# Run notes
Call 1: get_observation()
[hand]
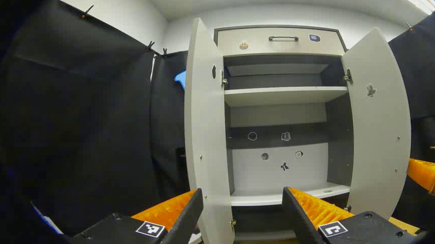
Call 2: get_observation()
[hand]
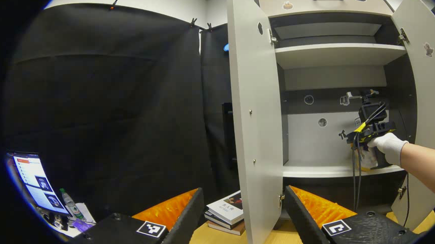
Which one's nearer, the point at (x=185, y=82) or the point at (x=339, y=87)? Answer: the point at (x=339, y=87)
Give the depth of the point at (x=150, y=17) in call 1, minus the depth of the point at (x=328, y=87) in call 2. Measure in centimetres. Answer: 74.5 centimeters
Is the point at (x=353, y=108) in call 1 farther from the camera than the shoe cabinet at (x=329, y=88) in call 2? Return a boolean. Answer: false
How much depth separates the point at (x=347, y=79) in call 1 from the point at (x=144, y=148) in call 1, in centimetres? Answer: 51.7 centimeters
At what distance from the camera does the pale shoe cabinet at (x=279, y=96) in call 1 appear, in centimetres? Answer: 53.7 centimeters
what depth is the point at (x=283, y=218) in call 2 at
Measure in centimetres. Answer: 42.2 centimeters
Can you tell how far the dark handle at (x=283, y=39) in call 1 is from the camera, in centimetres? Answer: 47.4 centimeters
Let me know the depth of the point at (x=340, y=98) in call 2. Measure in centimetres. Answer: 51.7 centimeters
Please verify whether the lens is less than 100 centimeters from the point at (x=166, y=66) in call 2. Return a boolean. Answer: true
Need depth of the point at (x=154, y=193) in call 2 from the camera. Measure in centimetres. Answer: 74.8 centimeters
